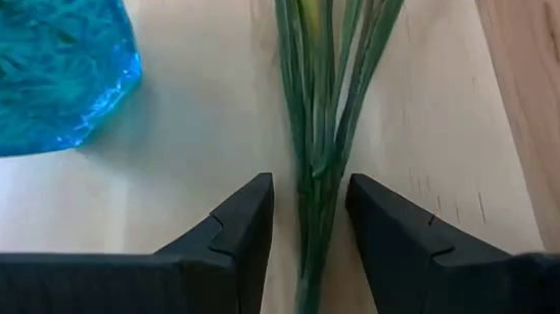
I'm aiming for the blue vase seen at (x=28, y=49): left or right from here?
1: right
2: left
2
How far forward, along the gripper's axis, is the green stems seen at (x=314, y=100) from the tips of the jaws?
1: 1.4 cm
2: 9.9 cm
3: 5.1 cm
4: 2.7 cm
1
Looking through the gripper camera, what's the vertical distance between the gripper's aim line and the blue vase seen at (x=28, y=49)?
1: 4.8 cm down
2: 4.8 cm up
2
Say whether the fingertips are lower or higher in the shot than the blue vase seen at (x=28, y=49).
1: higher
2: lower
2
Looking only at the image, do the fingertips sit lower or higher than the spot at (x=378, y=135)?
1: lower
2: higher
1
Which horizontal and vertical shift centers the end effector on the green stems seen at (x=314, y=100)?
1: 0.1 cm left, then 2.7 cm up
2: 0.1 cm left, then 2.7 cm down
1
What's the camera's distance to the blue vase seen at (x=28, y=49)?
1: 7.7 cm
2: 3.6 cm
1
